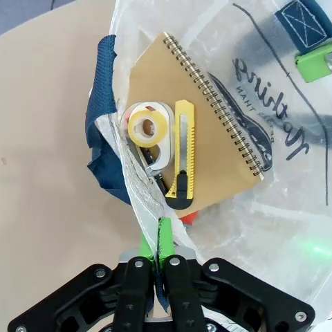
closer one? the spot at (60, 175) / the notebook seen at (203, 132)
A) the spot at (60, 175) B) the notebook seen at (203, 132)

B) the notebook seen at (203, 132)

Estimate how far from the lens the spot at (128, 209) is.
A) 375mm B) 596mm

A) 375mm

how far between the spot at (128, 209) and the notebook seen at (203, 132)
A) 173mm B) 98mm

A) 173mm

